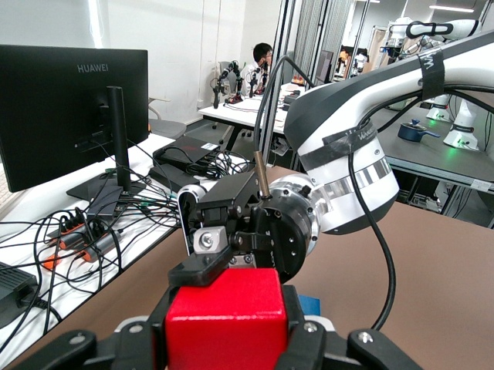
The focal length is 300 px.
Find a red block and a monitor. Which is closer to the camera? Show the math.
Red block: pixel (226, 320), depth ~ 11.0 cm
Monitor: pixel (69, 109), depth ~ 78.6 cm
Comparison: 11.0 < 78.6
Closer: red block
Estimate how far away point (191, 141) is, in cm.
137.9
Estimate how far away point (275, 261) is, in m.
0.286
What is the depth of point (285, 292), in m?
0.147
